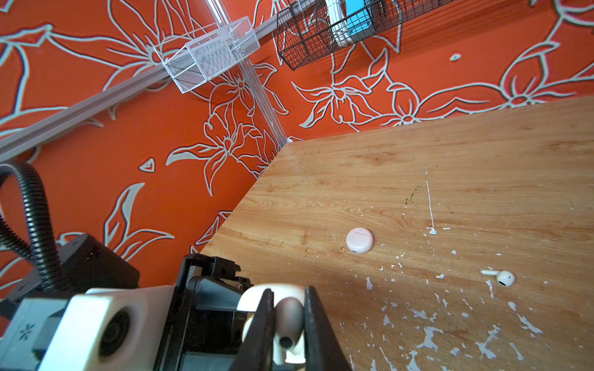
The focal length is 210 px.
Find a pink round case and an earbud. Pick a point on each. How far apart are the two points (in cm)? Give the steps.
Pink round case: pixel (359, 240), depth ≈ 38.9 cm
Earbud: pixel (288, 316), depth ≈ 7.7 cm
Gap in the image plane ≈ 14.2 cm
Depth gap = 38.9 - 7.7 = 31.2 cm
Distance = √(gap in the image plane² + depth gap²) = √(14.2² + 31.2²) = 34.3 cm
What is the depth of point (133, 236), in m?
0.54
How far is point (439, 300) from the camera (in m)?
0.29
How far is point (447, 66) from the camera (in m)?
0.53
